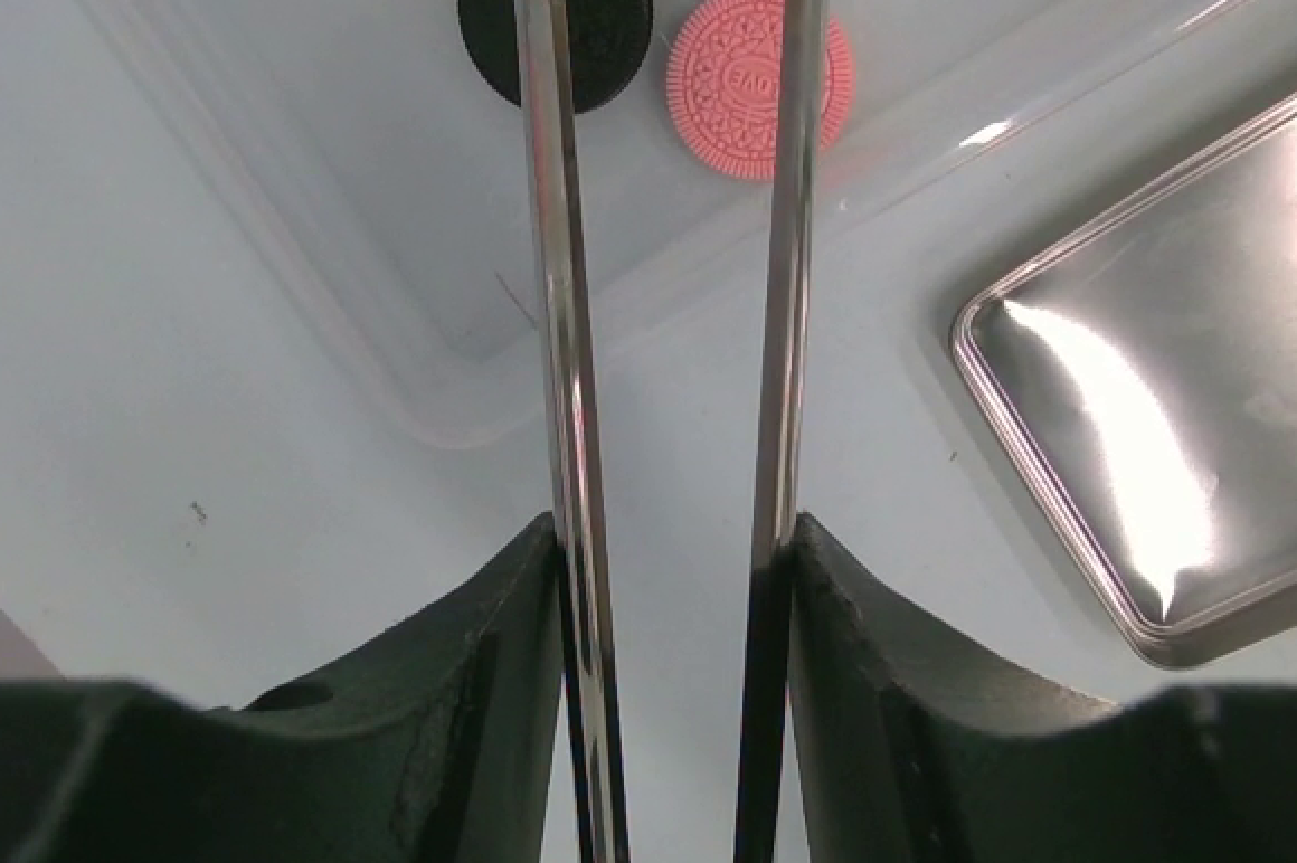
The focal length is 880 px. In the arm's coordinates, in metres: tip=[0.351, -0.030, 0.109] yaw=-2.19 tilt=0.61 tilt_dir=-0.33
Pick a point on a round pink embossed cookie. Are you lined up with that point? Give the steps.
Round pink embossed cookie: at (727, 77)
Spot straight below the gripper: (749, 392)
Error right in the picture ≈ -0.004 m
Error up in the picture ≈ 0.080 m
Picture right, in the arm's axes = (cos(yaw), sin(yaw)) = (cos(-2.19), sin(-2.19)) = (-0.580, -0.814)
Picture up, in the arm's axes = (-sin(yaw), cos(yaw)) = (0.814, -0.580)
Move = error right × picture right + error up × picture up = -0.004 × (-0.580, -0.814) + 0.080 × (0.814, -0.580) = (0.067, -0.043) m
Target = tip + move = (0.351, -0.030) + (0.067, -0.043) = (0.418, -0.073) m
Length of the move = √(0.067² + (-0.043)²) = 0.080 m
Lined up (within 0.02 m)? 0.080 ≥ 0.02, so no
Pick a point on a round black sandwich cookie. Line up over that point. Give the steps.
Round black sandwich cookie: at (607, 12)
Spot straight below the gripper: (749, 392)
Error right in the picture ≈ -0.032 m
Error up in the picture ≈ 0.094 m
Picture right, in the arm's axes = (cos(yaw), sin(yaw)) = (cos(-2.19), sin(-2.19)) = (-0.580, -0.814)
Picture up, in the arm's axes = (-sin(yaw), cos(yaw)) = (0.814, -0.580)
Move = error right × picture right + error up × picture up = -0.032 × (-0.580, -0.814) + 0.094 × (0.814, -0.580) = (0.095, -0.028) m
Target = tip + move = (0.351, -0.030) + (0.095, -0.028) = (0.446, -0.058) m
Length of the move = √(0.095² + (-0.028)²) = 0.099 m
Lined up already (within 0.02 m)? 0.099 ≥ 0.02, so no
